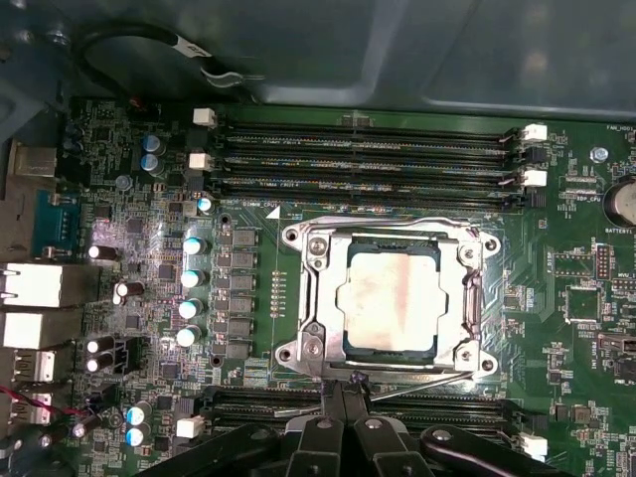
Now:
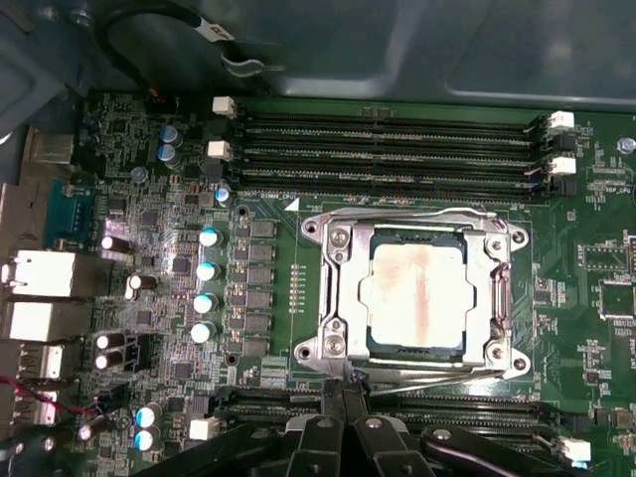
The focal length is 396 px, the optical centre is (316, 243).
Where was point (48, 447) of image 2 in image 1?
[44, 444]
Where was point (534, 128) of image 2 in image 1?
[509, 139]
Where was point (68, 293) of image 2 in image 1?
[57, 304]
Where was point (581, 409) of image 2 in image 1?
[544, 406]
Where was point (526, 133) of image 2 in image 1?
[501, 143]
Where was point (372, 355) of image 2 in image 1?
[348, 357]
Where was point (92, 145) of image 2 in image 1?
[76, 154]
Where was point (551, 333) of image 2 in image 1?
[518, 336]
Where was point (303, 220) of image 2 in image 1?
[284, 227]
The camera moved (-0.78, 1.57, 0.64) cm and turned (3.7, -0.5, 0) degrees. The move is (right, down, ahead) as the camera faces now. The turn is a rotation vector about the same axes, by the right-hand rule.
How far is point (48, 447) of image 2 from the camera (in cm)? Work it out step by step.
Same point in image 1: (44, 444)
Lens distortion: small
Corrected for the turn = (44, 444) rotated by (-3.7, 0.5, 0) degrees = (39, 476)
Shift in y = 476 − 447 = 29 px
Pixels from centre = 476 − 243 = 233 px
Depth = (focal length × move down − pixels from centre × move ahead) ÷ shift = (396 × 1.57 − 233 × 0.64) ÷ 29 = (621.72 − 149.12) ÷ 29 = 472.6 ÷ 29 = 16.3 cm
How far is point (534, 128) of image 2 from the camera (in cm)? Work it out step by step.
Same point in image 1: (509, 139)
Lens distortion: small
Corrected for the turn = (509, 139) rotated by (-3.7, 0.5, 0) degrees = (510, 166)
Shift in y = 166 − 128 = 38 px
Pixels from centre = 166 − 243 = -77 px
Depth = (focal length × move down − pixels from centre × move ahead) ÷ shift = (396 × 1.57 − (-77) × 0.64) ÷ 38 = (621.72 − (-49.28)) ÷ 38 = 671 ÷ 38 = 17.7 cm
